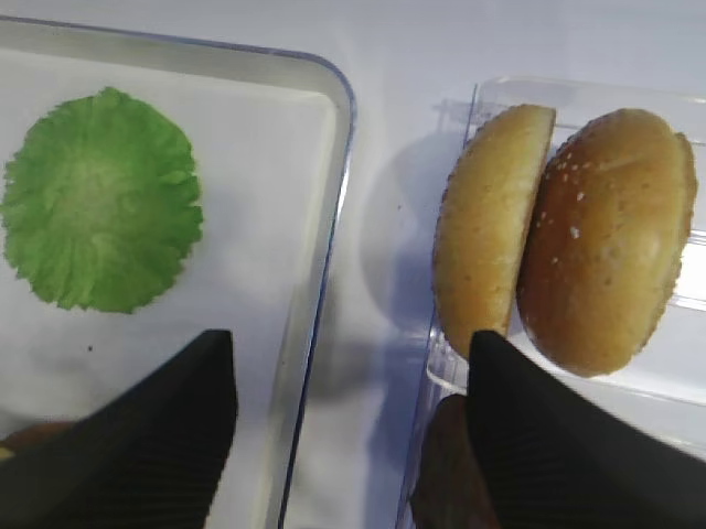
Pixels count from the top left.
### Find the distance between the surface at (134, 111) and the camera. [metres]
Approx. 0.285 metres

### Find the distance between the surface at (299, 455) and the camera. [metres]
Approx. 0.271 metres

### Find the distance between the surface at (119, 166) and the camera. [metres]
Approx. 0.287 metres

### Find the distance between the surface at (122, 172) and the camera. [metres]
Approx. 0.287 metres

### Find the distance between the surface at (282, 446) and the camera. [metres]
Approx. 0.269 metres

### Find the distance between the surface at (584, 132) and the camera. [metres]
Approx. 0.184 metres

